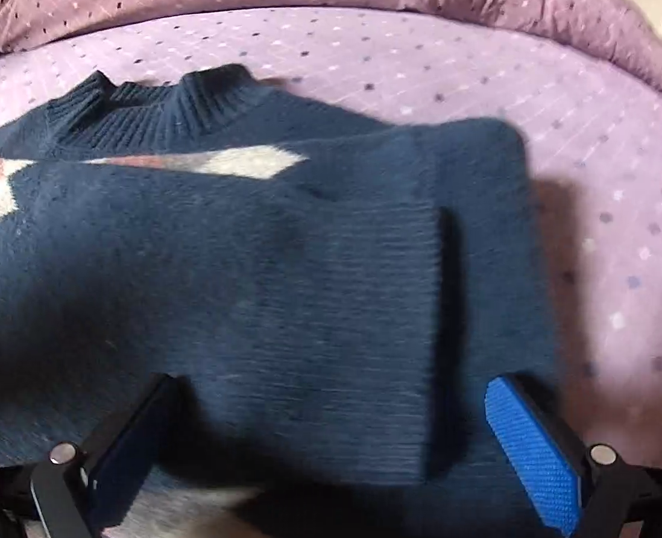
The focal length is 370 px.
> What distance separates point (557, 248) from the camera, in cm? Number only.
17
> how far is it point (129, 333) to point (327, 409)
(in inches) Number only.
3
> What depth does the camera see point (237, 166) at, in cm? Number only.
16
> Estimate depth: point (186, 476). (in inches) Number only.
4
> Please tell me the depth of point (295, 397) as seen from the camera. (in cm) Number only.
10
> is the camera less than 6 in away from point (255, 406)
yes
